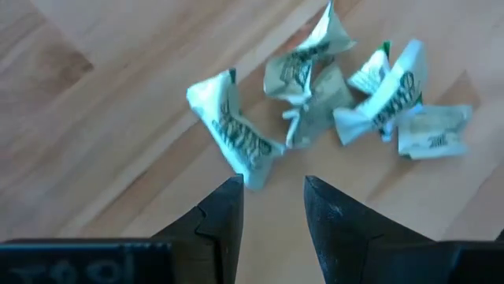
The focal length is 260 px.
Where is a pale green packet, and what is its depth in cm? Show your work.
Position in the image: (250, 151)
Opposite edges: (207, 80), (268, 174)
Size in the image = sqrt((268 - 207)^2 + (174 - 80)^2) = 112 px
Real size: about 5.1 cm
Distance from the camera = focal length * real size / size in the image = 260 * 5.1 / 112 = 11.8 cm
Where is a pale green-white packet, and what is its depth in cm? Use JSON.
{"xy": [310, 117], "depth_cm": 12.7}
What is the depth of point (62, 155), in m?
0.100
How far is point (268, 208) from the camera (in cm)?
13.2
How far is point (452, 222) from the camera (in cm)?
18.4
